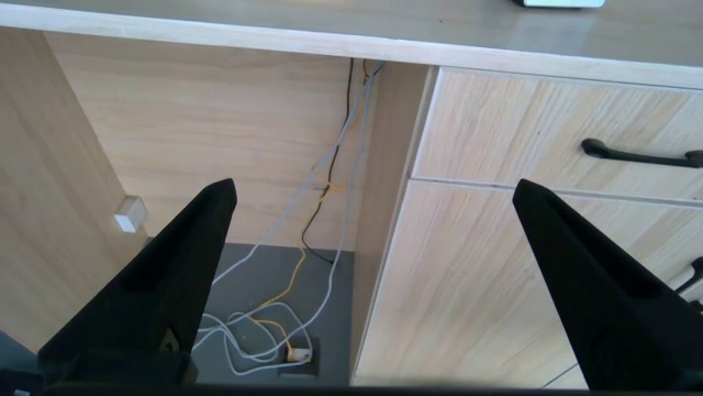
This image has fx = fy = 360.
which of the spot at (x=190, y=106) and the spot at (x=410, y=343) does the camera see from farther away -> the spot at (x=190, y=106)
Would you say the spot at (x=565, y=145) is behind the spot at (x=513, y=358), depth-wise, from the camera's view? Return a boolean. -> false
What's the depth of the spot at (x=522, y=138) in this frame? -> 32.5 centimeters
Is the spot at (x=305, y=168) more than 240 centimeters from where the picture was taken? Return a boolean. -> false
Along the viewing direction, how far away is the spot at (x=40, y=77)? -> 82.1 centimeters
